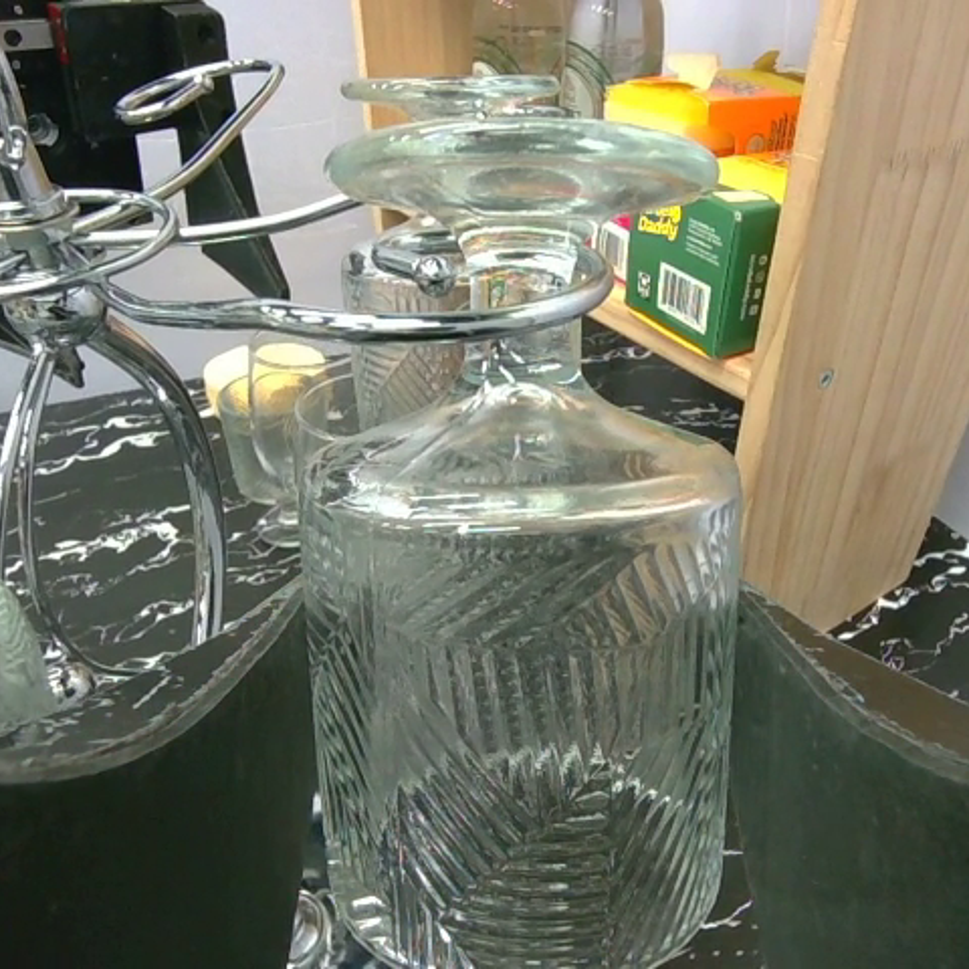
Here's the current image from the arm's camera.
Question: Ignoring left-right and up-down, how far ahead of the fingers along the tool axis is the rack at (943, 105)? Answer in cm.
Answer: about 23.3 centimetres

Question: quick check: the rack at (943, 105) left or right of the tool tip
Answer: right

